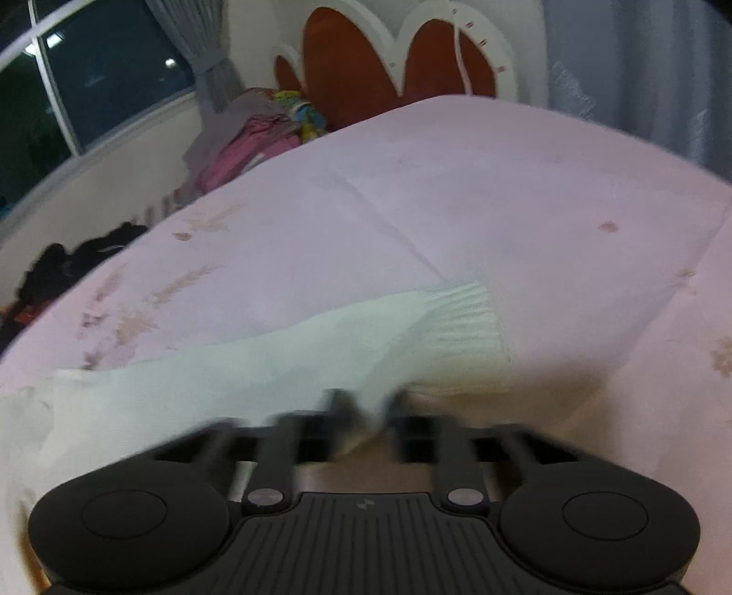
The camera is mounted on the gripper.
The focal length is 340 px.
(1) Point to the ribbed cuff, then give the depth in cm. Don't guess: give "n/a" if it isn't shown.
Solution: <462, 321>, 17.9 cm
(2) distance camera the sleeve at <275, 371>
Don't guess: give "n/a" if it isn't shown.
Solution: That's 20.0 cm.
